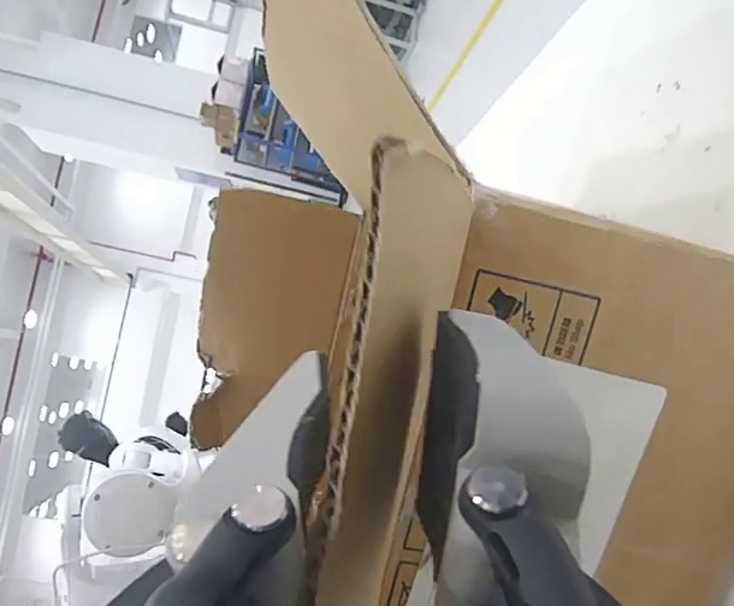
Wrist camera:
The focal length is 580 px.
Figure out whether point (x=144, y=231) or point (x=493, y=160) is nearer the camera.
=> Point (x=493, y=160) sits closer.
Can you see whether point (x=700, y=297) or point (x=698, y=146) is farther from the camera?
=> My answer is point (x=698, y=146).
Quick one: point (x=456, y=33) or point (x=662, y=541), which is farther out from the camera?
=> Point (x=456, y=33) is deeper.
